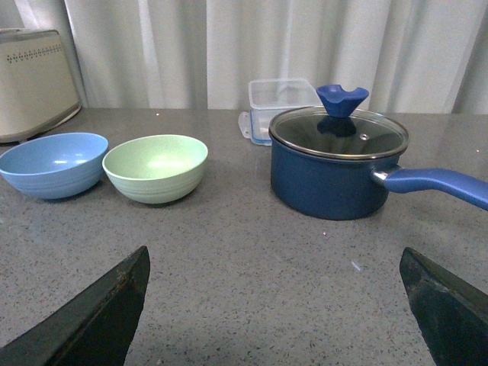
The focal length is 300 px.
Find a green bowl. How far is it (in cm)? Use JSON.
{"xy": [153, 169], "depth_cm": 44.7}
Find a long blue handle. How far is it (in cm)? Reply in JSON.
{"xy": [461, 186], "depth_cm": 25.2}
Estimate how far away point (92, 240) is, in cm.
33.4
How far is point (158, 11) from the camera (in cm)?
63.1
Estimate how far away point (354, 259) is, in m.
0.307
